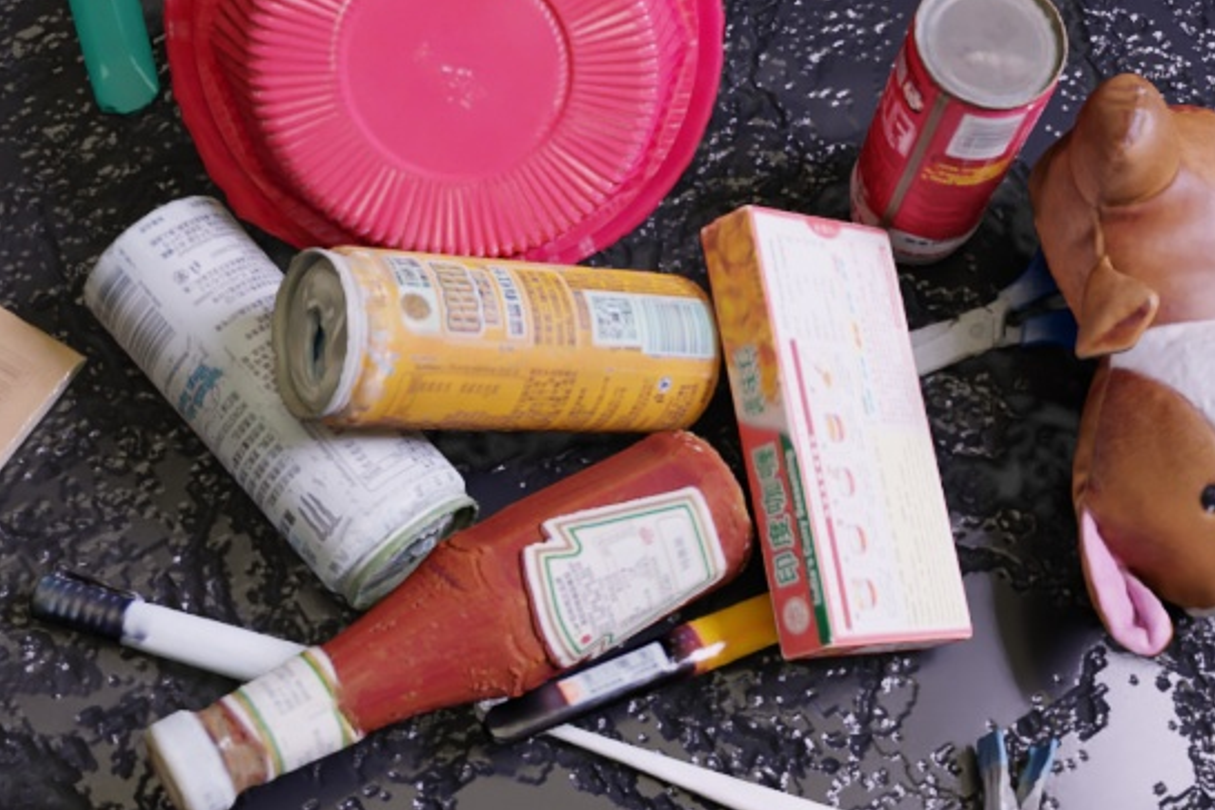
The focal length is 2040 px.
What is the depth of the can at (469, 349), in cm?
68.8
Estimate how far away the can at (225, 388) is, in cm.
69.9
